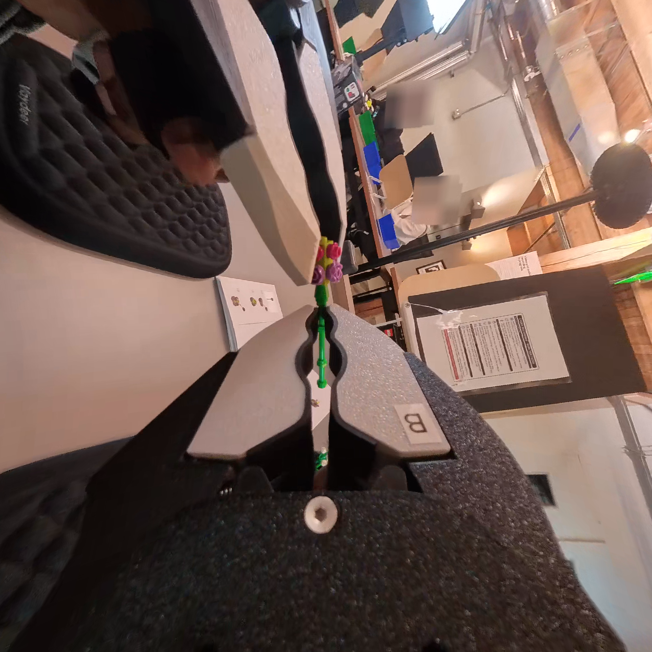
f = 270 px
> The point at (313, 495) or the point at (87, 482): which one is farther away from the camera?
The point at (87, 482) is more distant.
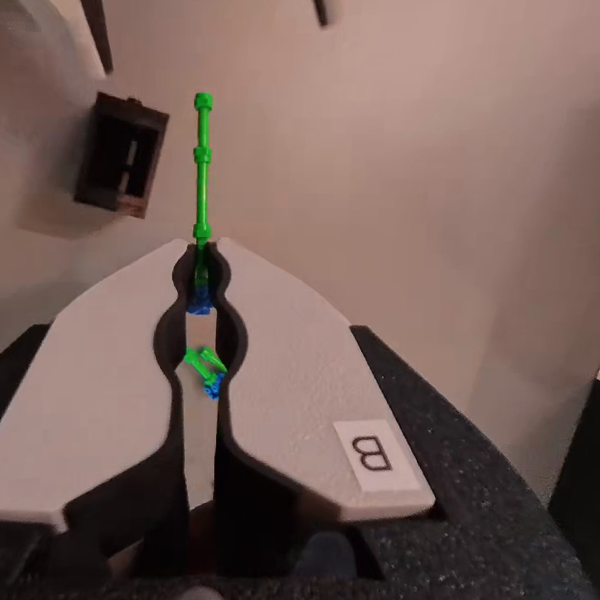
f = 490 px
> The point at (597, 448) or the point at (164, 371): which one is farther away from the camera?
The point at (597, 448) is more distant.
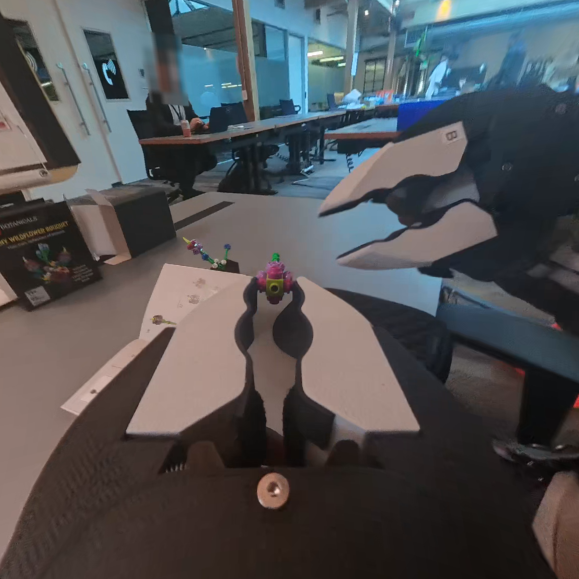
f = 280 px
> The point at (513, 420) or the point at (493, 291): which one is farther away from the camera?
The point at (493, 291) is more distant.
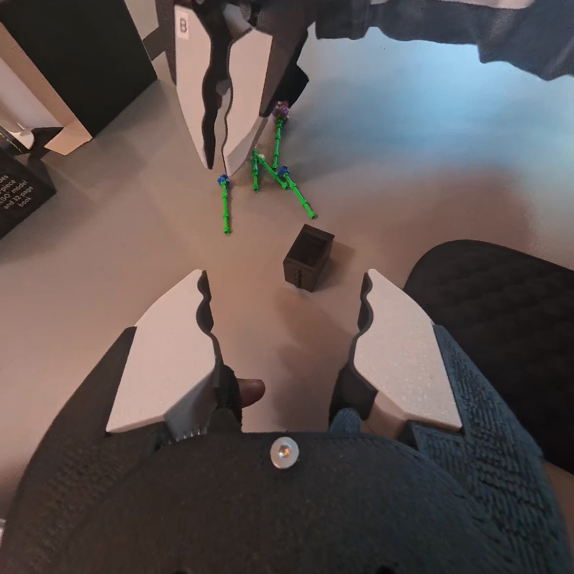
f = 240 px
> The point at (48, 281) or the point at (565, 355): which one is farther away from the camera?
The point at (48, 281) is more distant.
